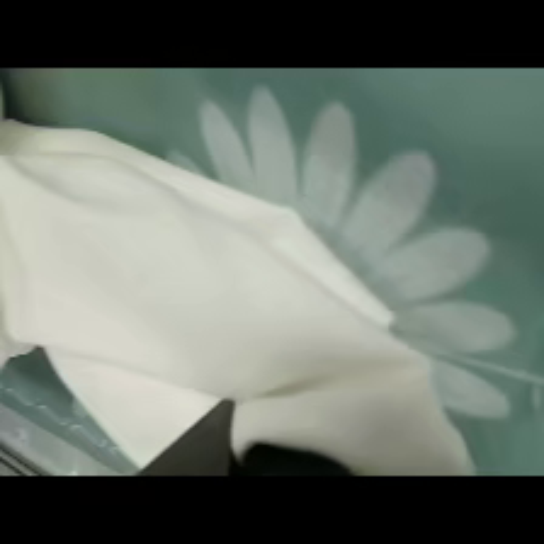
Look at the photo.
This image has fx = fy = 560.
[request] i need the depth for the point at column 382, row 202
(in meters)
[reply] That's 0.141 metres.
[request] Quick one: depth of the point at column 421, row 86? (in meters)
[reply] Close to 0.121 metres.
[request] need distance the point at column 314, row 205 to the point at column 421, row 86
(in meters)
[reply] It comes to 0.044 metres.
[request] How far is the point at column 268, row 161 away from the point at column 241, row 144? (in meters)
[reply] Roughly 0.010 metres in a straight line.
